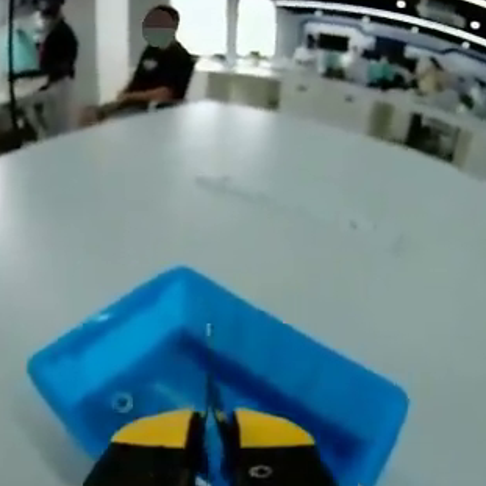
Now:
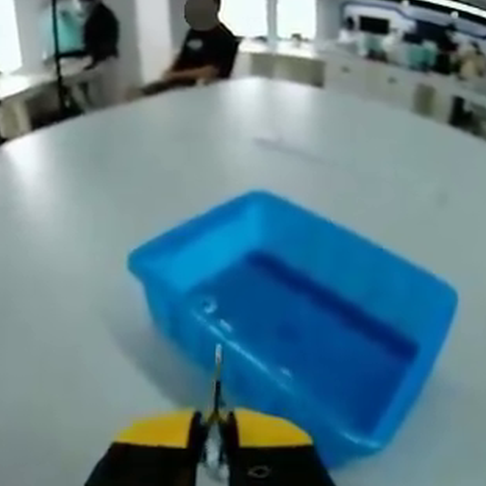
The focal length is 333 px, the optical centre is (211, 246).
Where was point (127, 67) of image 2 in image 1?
[83, 88]
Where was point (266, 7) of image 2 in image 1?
[226, 24]
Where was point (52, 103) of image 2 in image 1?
[6, 125]
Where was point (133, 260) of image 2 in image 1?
[33, 366]
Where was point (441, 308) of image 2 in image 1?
[391, 410]
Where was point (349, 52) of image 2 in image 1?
[307, 70]
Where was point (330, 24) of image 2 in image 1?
[289, 41]
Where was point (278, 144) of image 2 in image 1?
[222, 184]
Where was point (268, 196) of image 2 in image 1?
[192, 273]
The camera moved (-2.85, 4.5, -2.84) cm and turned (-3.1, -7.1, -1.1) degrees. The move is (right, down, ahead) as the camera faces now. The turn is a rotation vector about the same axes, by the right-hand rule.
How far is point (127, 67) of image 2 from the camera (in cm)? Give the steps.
Same point in image 1: (83, 88)
Lens distortion: too large to triangulate
Depth by eye ≈ 390.4 cm
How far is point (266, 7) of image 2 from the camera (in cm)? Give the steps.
Same point in image 1: (226, 24)
Lens distortion: too large to triangulate
Depth by eye ≈ 432.4 cm
